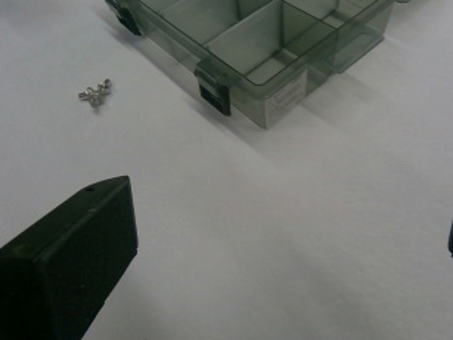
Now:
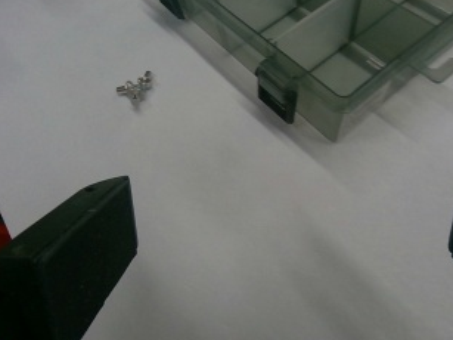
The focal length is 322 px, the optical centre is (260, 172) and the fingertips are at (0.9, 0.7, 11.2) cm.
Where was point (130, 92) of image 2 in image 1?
[91, 97]
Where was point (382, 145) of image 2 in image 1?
[307, 130]
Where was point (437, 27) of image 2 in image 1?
[339, 28]
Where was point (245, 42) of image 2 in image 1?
[187, 49]
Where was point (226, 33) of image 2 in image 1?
[173, 44]
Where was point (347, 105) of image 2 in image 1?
[266, 93]
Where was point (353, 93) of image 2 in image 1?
[268, 81]
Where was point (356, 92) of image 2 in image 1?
[270, 80]
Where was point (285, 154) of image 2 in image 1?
[224, 142]
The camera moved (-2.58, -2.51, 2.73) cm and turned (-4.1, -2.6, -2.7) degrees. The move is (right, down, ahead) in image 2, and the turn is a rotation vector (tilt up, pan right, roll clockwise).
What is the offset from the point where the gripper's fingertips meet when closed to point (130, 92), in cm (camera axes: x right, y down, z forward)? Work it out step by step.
Same point in image 1: (91, 97)
Lens distortion: small
Corrected for the turn = (91, 97) rotated by (4.1, 2.6, 2.7) degrees = (110, 67)
Shift in y = 67 − 92 = -25 px
Pixels from centre = 67 − 172 = -105 px
Depth = (focal length × move down − pixels from centre × move ahead) / shift = (322 × (-2.51) − (-105) × 2.73) / (-25) = (-808.22 − (-286.65)) / (-25) = -521.57 / (-25) = 20.9 cm
Right of the camera = (x − centre x) × depth / focal length = (130 − 260) × 20.9 / 322 = -8.4 cm
Down from the camera = (y − centre y) × depth / focal length = (92 − 172) × 20.9 / 322 = -5.2 cm
From the fingertips = (right, down, depth) − fingertips = (-8.4, -5.2, 20.9) − (0.9, 0.7, 11.2) = (-9.3, -5.9, 9.7) cm
Between the fingers? no
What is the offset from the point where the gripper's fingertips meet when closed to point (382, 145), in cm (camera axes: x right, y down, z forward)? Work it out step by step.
Same point in image 1: (307, 130)
Lens distortion: small
Corrected for the turn = (307, 130) rotated by (4.1, 2.6, 2.7) degrees = (325, 109)
Shift in x = 325 − 382 = -57 px
Pixels from centre = 325 − 260 = 65 px
Depth = (focal length × move right − pixels from centre × move ahead) / shift = (322 × (-2.58) − 65 × 2.73) / (-57) = (-830.76 − 177.45) / (-57) = -1008.21 / (-57) = 17.7 cm
Right of the camera = (x − centre x) × depth / focal length = (382 − 260) × 17.7 / 322 = 6.7 cm
Down from the camera = (y − centre y) × depth / focal length = (145 − 172) × 17.7 / 322 = -1.5 cm
From the fingertips = (right, down, depth) − fingertips = (6.7, -1.5, 17.7) − (0.9, 0.7, 11.2) = (5.8, -2.2, 6.5) cm
Between the fingers? no
